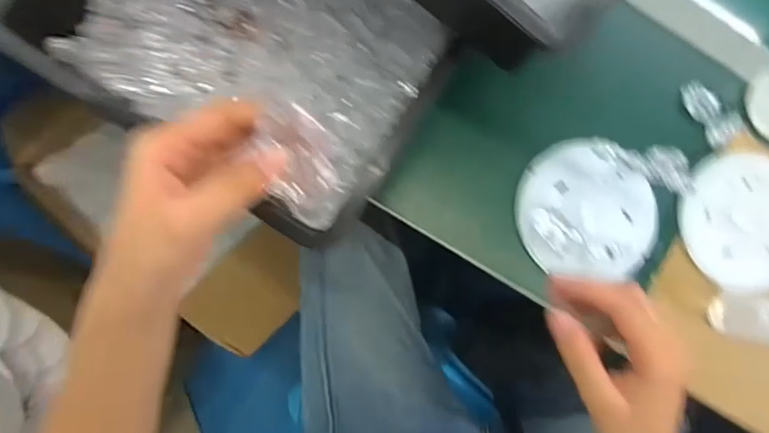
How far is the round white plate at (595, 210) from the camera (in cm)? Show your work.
Edge pixels: (513, 210), (658, 210)
Physical size ≈ 13.2 cm
Size in pixels = 658 − 513 = 145 px
Focal length ≈ 480 px
Distance = focal length × physical size ÷ size in pixels = 480 × 13.2 ÷ 145 = 43.7 cm
